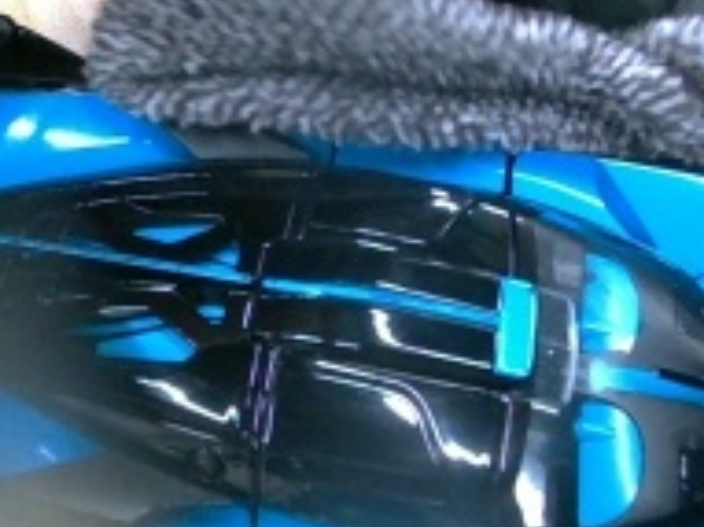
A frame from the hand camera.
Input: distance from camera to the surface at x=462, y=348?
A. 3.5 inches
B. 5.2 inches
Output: A. 3.5 inches
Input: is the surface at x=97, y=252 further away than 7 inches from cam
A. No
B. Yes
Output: A. No
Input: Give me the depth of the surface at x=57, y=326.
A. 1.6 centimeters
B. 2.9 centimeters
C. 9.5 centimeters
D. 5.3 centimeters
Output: C. 9.5 centimeters
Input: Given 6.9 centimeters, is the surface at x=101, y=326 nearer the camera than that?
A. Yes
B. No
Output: B. No
